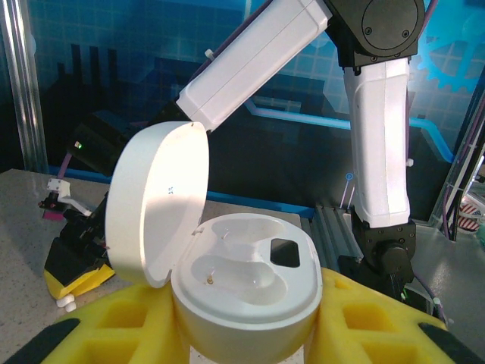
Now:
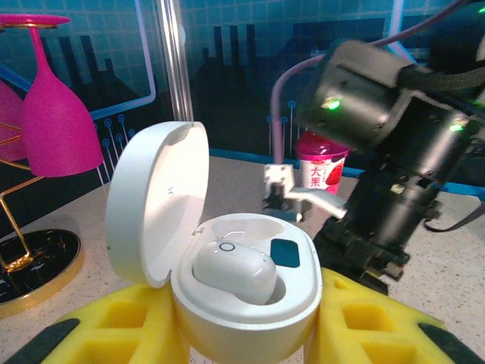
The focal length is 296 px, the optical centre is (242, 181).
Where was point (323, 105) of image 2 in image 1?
hidden
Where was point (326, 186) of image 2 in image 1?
hidden
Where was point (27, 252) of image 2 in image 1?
out of view
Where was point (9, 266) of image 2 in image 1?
out of view
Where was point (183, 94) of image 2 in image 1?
[32, 108]
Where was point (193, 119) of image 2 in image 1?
[45, 136]
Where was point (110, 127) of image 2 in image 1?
out of view
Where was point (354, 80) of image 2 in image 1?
hidden
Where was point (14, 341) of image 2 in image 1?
out of view
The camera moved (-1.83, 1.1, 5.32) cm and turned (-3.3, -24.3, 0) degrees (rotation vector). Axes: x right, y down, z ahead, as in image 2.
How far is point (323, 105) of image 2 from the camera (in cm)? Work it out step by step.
In image 1: hidden, so can't triangulate
Depth ~ 19.9 cm
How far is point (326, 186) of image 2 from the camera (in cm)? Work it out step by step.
In image 1: hidden, so can't triangulate
Depth ~ 50.8 cm
